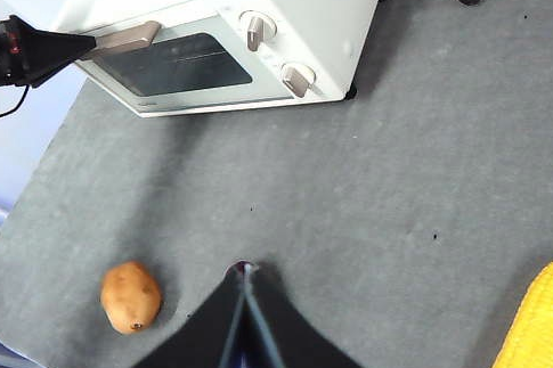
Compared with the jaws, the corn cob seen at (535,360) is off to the right.
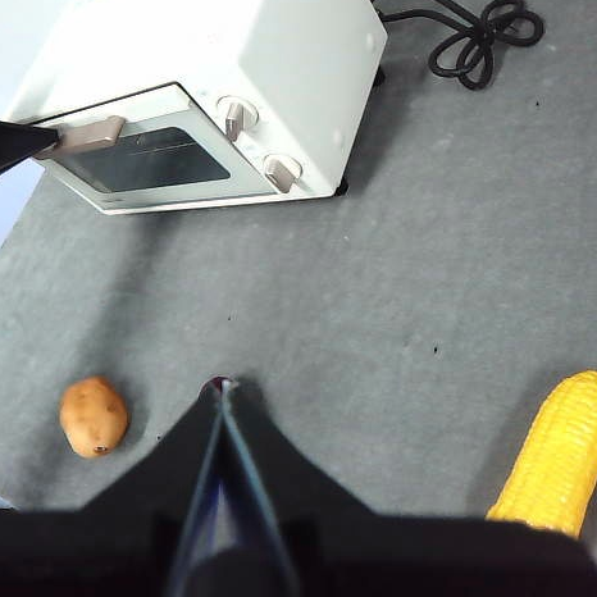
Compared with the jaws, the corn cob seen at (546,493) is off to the right.
